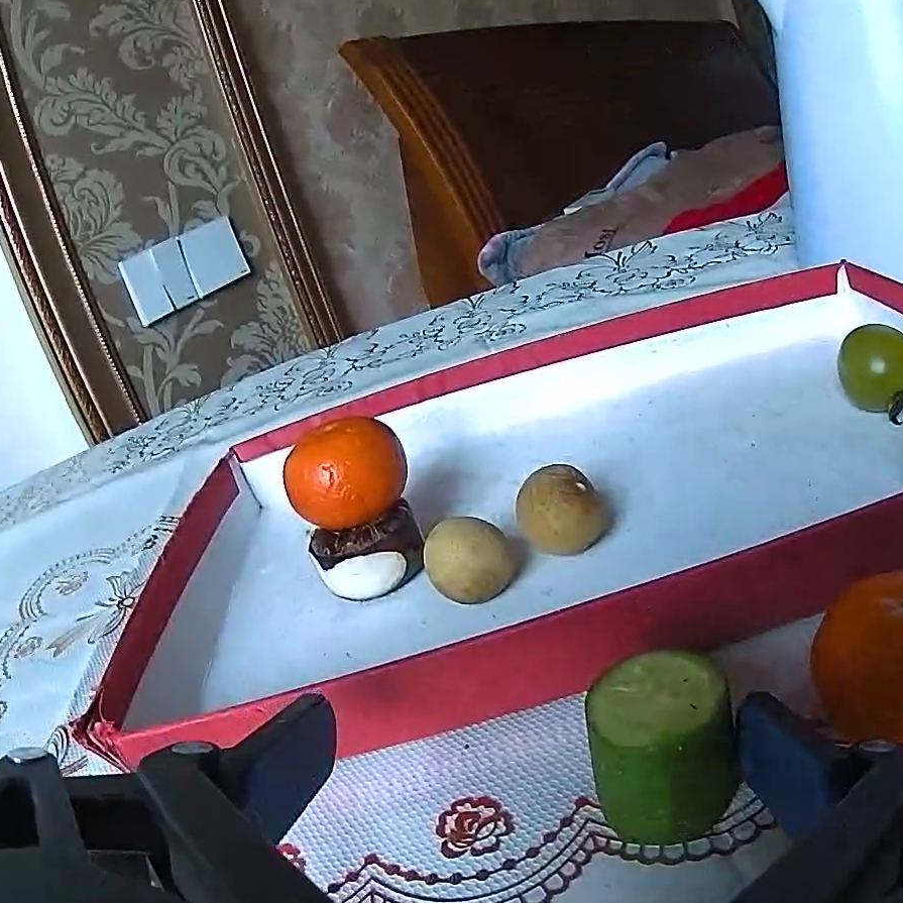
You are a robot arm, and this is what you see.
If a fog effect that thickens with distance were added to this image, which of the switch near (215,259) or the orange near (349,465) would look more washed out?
the switch
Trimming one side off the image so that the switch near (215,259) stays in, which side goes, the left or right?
right
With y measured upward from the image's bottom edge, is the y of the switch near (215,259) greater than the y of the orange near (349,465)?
yes
